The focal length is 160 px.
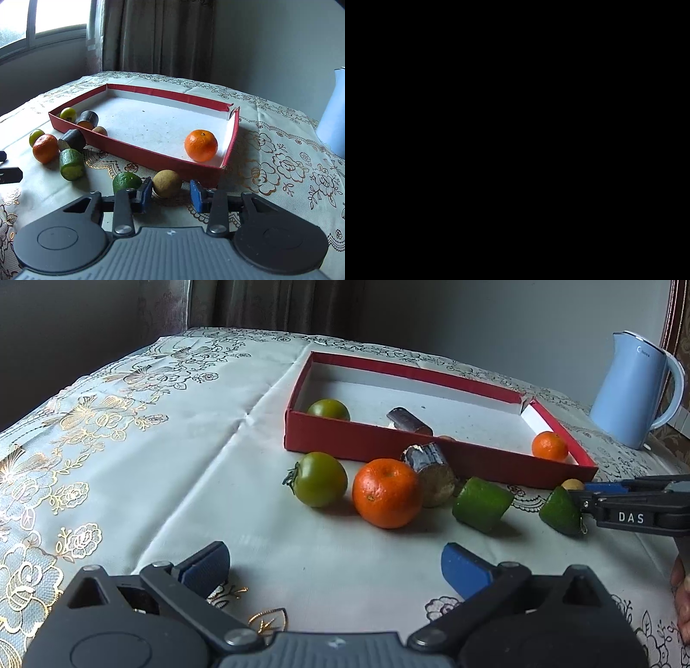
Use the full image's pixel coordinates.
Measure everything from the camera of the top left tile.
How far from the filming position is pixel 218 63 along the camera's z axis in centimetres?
112.5

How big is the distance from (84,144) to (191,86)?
39.7 centimetres

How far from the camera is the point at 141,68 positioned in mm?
849

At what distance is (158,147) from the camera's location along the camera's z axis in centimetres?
23.7

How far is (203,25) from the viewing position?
986 mm

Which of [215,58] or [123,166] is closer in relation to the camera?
[123,166]

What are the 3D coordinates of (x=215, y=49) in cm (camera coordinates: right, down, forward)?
(35.6, -74.0, 109.2)

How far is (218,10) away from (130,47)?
81.3cm

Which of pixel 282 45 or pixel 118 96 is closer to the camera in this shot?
pixel 118 96

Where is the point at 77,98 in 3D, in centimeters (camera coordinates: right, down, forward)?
(-20.7, -10.1, 30.4)

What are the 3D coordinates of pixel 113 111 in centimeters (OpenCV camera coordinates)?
(-11.9, -6.6, 31.7)

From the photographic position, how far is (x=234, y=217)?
0.477 ft

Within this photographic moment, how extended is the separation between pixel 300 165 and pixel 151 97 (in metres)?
0.337

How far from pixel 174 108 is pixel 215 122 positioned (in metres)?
0.092

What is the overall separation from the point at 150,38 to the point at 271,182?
91.6cm

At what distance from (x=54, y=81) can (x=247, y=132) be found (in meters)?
0.985

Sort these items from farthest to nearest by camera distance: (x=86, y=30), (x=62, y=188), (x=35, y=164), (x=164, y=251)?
(x=86, y=30) > (x=35, y=164) > (x=62, y=188) > (x=164, y=251)

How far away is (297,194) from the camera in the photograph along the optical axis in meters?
0.168

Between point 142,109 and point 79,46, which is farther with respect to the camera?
point 79,46

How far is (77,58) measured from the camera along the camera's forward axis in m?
0.732

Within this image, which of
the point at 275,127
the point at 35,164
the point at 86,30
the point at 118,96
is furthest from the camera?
the point at 86,30

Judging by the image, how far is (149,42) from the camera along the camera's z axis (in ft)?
2.593

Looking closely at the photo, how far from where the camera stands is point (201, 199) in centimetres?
9.0
